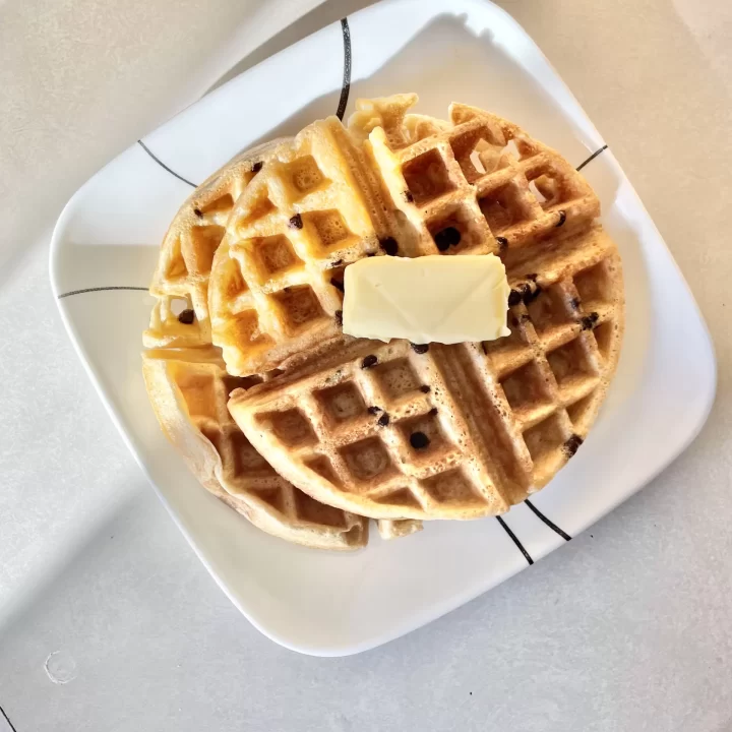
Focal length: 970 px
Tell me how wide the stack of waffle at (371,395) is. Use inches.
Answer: roughly 8 inches
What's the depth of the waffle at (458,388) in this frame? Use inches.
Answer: roughly 16 inches
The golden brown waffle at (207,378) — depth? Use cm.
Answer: roughly 44 centimetres
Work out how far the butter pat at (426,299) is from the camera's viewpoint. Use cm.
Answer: roughly 38 centimetres
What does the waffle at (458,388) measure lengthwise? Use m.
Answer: roughly 0.17 metres
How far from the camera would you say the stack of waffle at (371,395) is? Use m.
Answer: roughly 0.41 metres
